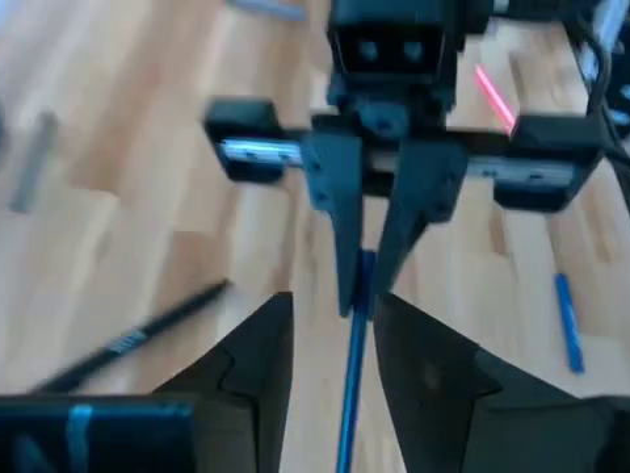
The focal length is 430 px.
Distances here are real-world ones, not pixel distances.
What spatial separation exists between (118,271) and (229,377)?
9.52 inches

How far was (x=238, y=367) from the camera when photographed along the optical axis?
0.218 ft

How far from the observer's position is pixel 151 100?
349 millimetres

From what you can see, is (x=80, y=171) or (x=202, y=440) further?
(x=80, y=171)

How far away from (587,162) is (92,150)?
1.033ft

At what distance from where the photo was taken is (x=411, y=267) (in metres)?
0.327

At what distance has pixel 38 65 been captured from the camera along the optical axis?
0.341m

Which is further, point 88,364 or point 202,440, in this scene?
point 88,364

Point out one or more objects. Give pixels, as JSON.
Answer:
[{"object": "thin blue pencil", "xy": [349, 382]}]

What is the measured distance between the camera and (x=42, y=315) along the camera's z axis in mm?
251

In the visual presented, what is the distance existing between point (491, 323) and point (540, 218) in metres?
0.123

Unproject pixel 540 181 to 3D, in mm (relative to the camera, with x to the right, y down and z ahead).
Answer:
(105, -25, 201)

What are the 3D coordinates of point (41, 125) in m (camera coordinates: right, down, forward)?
(-0.208, -0.084, 0.314)

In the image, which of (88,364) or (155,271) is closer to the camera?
(88,364)

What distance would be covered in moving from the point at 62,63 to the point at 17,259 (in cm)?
18.1

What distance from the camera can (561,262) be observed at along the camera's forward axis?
362 mm

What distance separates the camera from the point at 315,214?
0.331 meters

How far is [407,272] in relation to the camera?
0.324 meters
